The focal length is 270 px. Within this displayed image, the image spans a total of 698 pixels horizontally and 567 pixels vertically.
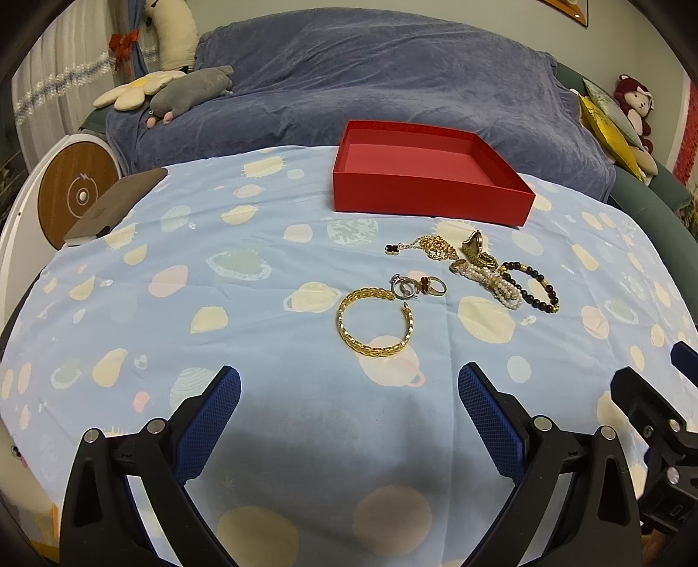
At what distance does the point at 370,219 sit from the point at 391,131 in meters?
0.26

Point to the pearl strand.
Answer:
(493, 284)

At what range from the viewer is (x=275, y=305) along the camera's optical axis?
20.8 cm

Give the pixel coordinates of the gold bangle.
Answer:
(374,320)

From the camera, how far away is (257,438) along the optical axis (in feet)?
0.46

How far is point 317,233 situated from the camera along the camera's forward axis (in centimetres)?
26.8

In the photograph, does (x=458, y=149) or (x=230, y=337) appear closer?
(x=230, y=337)

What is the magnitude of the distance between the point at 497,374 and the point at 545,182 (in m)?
0.48

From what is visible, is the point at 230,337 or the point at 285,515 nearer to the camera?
the point at 285,515

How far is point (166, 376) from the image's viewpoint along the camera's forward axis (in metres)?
0.16

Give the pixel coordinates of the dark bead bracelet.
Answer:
[534,287]

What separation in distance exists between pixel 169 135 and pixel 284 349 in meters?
1.07

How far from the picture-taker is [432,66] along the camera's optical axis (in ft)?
2.80

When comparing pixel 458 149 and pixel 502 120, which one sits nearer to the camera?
pixel 458 149

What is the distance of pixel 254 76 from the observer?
96.0 cm

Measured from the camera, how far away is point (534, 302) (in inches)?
8.53

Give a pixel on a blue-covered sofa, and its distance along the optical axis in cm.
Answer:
[392, 87], 88.7 cm

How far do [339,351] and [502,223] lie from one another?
25.3cm

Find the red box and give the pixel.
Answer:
[431, 201]

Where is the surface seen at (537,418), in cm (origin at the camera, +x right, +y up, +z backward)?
(6.0, -4.0, -6.5)

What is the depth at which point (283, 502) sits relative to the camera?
11.7 cm

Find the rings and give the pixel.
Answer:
(418, 286)

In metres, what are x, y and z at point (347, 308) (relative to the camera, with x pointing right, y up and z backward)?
(-0.002, -0.011, -0.210)
